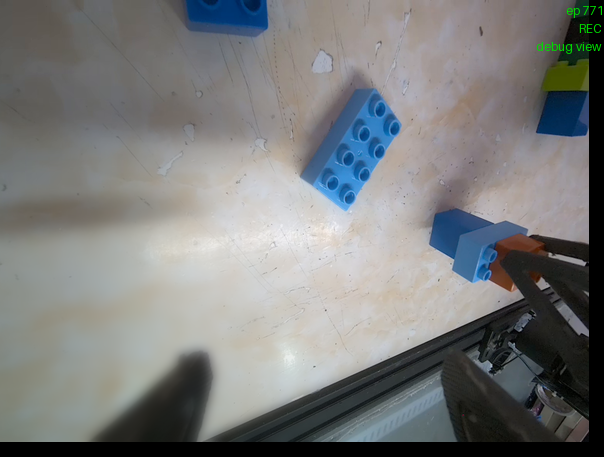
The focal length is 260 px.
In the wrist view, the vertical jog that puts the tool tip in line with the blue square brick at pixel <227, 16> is eleven centimetres up.
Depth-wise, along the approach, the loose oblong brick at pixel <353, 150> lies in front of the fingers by nine centimetres.
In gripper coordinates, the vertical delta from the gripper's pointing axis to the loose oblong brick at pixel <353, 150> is five centimetres up.
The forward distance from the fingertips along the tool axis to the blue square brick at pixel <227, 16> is six centimetres.
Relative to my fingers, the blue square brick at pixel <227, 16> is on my left.
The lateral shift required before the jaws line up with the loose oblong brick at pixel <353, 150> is two centimetres to the right.
